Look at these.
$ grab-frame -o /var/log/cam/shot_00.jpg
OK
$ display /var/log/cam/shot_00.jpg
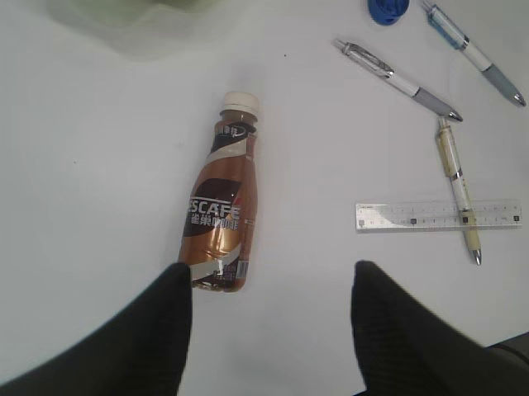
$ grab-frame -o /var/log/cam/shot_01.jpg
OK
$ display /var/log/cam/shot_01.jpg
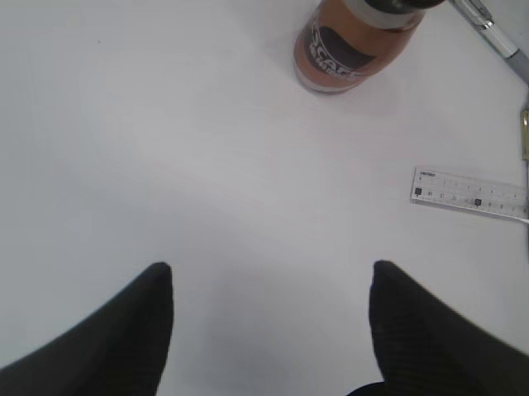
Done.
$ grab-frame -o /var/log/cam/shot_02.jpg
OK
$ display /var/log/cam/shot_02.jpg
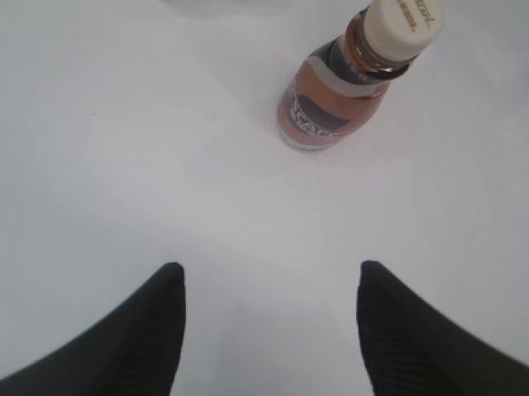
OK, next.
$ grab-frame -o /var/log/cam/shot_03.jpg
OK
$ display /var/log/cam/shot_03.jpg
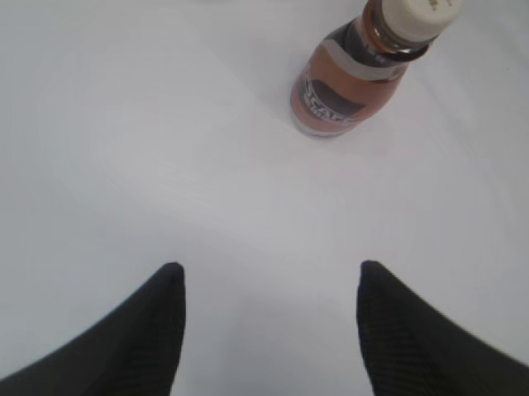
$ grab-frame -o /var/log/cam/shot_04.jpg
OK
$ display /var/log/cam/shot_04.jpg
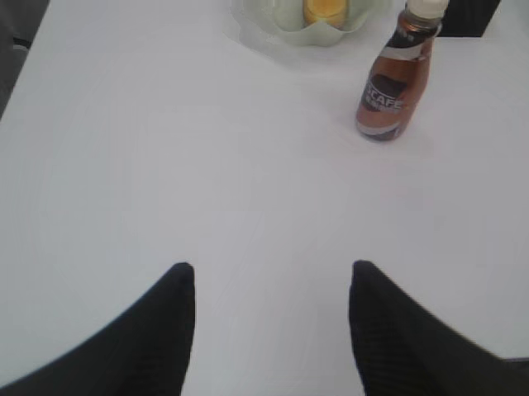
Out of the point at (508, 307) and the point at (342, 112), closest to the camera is the point at (508, 307).
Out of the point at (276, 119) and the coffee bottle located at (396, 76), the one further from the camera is the point at (276, 119).
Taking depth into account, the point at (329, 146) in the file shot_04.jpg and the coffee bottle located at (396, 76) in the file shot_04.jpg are 10 cm apart.
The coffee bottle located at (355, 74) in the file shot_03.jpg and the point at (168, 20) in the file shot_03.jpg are 17 cm apart.
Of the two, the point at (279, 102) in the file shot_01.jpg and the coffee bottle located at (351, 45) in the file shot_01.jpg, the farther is the point at (279, 102) in the file shot_01.jpg.
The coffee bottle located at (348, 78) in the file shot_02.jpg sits 21 cm from the camera.
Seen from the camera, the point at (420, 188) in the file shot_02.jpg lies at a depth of 34 cm.
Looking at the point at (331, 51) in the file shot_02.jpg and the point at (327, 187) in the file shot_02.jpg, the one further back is the point at (327, 187) in the file shot_02.jpg.
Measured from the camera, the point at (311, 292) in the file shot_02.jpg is 31 cm away.
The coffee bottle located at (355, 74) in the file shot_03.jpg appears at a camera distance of 22 cm.
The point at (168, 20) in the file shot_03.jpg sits 31 cm from the camera.
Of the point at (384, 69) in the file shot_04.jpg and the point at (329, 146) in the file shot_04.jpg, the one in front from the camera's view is the point at (384, 69) in the file shot_04.jpg.
